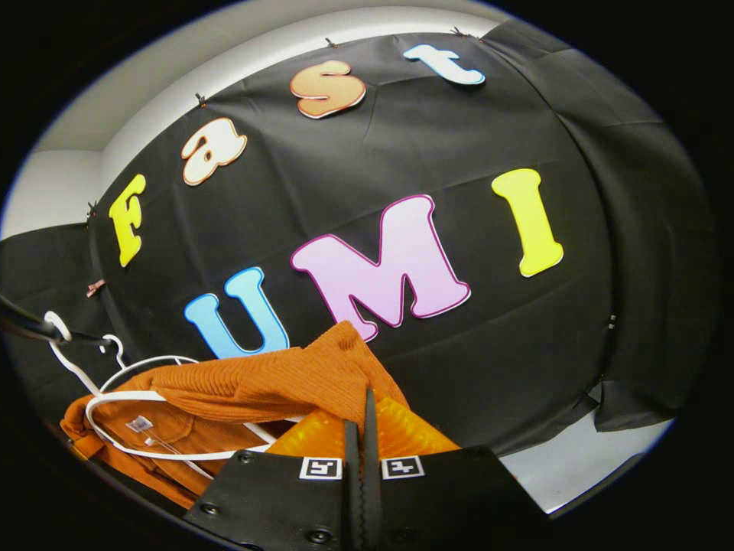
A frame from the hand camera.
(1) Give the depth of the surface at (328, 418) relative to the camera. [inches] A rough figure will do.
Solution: about 4 in
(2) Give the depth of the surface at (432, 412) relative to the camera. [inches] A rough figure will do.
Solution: about 24 in
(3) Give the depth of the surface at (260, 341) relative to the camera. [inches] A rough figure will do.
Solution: about 24 in
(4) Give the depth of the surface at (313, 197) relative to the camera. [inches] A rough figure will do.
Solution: about 22 in
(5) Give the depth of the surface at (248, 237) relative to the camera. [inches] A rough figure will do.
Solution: about 23 in
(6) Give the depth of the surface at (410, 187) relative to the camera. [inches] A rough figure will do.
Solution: about 22 in
